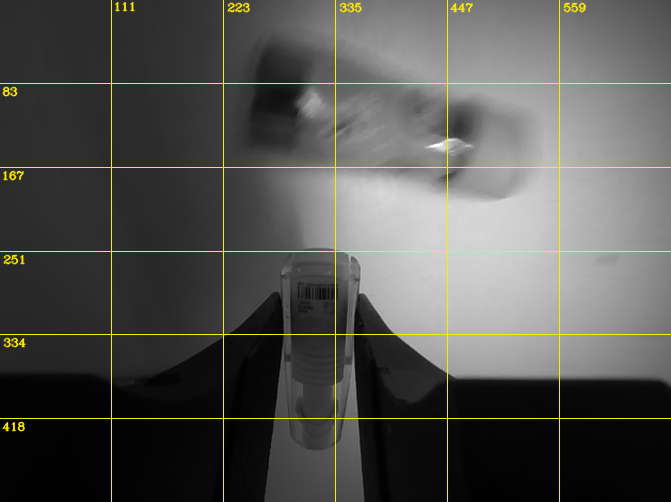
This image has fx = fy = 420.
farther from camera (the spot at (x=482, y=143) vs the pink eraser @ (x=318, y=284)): The spot at (x=482, y=143)
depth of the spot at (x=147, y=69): 18.7 centimeters
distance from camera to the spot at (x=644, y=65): 21.6 centimeters
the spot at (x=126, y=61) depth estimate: 18.5 centimeters
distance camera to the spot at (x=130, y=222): 20.7 centimeters
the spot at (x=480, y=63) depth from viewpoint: 20.5 centimeters
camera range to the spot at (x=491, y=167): 18.3 centimeters
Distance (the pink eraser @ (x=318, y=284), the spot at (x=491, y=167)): 10.0 centimeters
